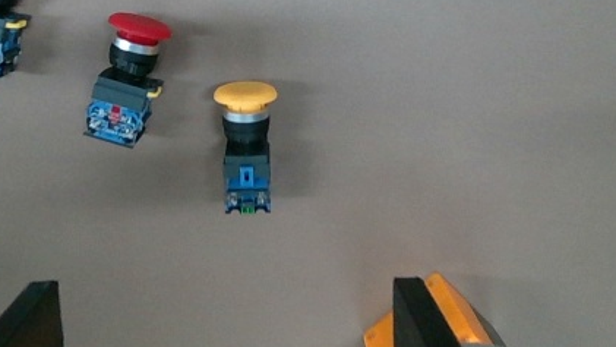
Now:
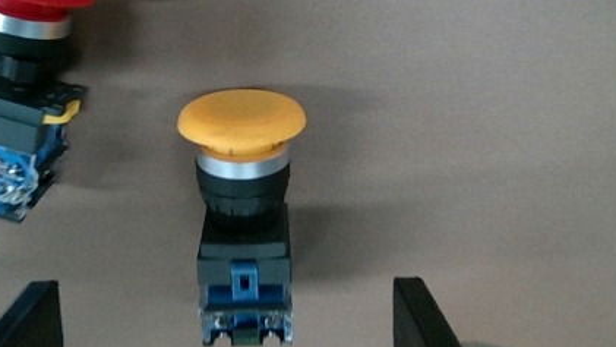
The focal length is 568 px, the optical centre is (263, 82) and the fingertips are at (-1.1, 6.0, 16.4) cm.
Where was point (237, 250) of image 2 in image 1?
[243, 159]
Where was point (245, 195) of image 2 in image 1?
[247, 131]
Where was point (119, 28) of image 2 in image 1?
[181, 49]
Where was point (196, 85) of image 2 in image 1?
[221, 80]
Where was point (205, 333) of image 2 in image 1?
[226, 206]
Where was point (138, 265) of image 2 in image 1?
[188, 178]
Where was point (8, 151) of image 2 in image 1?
[128, 110]
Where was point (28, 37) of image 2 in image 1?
[140, 53]
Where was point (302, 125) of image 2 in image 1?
[276, 96]
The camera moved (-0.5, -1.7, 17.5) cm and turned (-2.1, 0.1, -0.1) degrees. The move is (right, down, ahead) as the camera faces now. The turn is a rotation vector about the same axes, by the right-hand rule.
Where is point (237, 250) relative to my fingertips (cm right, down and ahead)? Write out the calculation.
Match in image 1: (243, 159)
Lens distortion: small
Without the rotation = (243, 159) rotated by (2.1, -0.1, 0.1) degrees = (242, 138)
Shift in y = 138 − 250 = -112 px
Pixels from centre = 138 − 82 = 56 px
Depth = (focal length × move down − pixels from centre × move ahead) / shift = (568 × (-1.7) − 56 × 17.5) / (-112) = (-965.6 − 980) / (-112) = -1945.6 / (-112) = 17.4 cm
Right of the camera = (x − centre x) × depth / focal length = (237 − 263) × 17.4 / 568 = -0.8 cm
Down from the camera = (y − centre y) × depth / focal length = (250 − 82) × 17.4 / 568 = 5.1 cm
From the fingertips = (right, down, depth) − fingertips = (-0.8, 5.1, 17.4) − (-1.1, 6.0, 16.4) = (0.3, -0.9, 1.0) cm
Between the fingers? maybe
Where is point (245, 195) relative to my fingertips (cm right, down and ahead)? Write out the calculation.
Match in image 1: (247, 131)
Lens distortion: small
Without the rotation = (247, 131) rotated by (2.1, -0.1, 0.1) degrees = (246, 110)
Shift in y = 110 − 195 = -85 px
Pixels from centre = 110 − 82 = 28 px
Depth = (focal length × move down − pixels from centre × move ahead) / shift = (568 × (-1.7) − 28 × 17.5) / (-85) = (-965.6 − 490) / (-85) = -1455.6 / (-85) = 17.1 cm
Right of the camera = (x − centre x) × depth / focal length = (245 − 263) × 17.1 / 568 = -0.5 cm
Down from the camera = (y − centre y) × depth / focal length = (195 − 82) × 17.1 / 568 = 3.4 cm
From the fingertips = (right, down, depth) − fingertips = (-0.5, 3.4, 17.1) − (-1.1, 6.0, 16.4) = (0.6, -2.6, 0.7) cm
Between the fingers? no
